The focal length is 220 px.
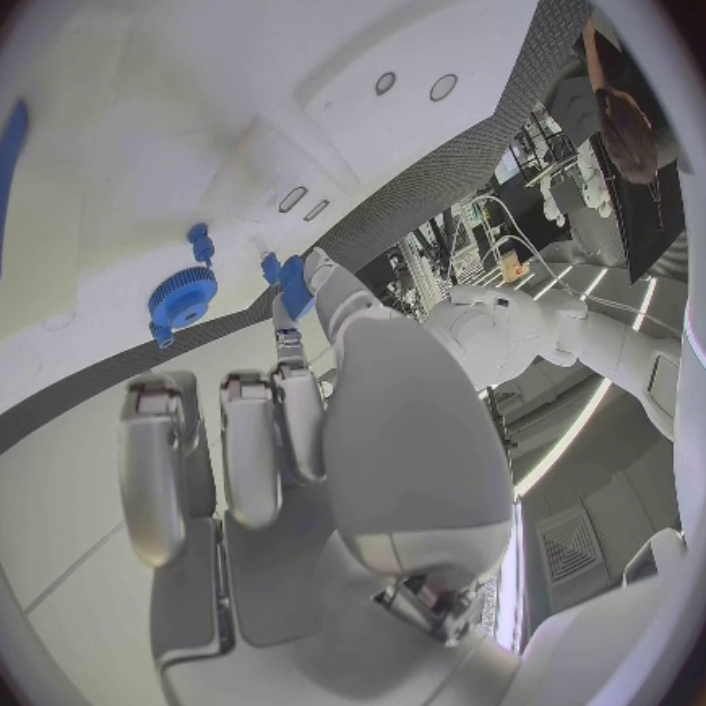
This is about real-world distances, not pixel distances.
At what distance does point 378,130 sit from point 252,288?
0.713 feet

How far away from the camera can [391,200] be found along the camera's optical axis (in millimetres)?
281

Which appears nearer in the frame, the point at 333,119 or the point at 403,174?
the point at 333,119

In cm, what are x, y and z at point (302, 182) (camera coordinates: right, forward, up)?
(-3.3, 13.0, 9.4)

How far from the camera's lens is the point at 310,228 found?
21.0 cm

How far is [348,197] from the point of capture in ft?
0.63

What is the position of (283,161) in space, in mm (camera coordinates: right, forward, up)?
(-39, 104, 89)

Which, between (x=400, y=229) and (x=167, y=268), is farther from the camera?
(x=400, y=229)

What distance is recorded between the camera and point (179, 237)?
0.10 metres

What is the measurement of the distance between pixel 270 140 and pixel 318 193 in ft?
0.24

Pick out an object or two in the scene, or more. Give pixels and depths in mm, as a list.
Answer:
- blue gear (180,302): 139 mm

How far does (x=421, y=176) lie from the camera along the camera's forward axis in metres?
0.25

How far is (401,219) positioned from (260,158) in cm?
36.2

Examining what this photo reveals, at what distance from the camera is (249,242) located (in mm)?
166

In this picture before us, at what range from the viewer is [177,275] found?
128 millimetres

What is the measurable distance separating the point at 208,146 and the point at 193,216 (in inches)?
1.70

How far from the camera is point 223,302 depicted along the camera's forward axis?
24.2cm

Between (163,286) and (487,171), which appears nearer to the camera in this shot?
(163,286)
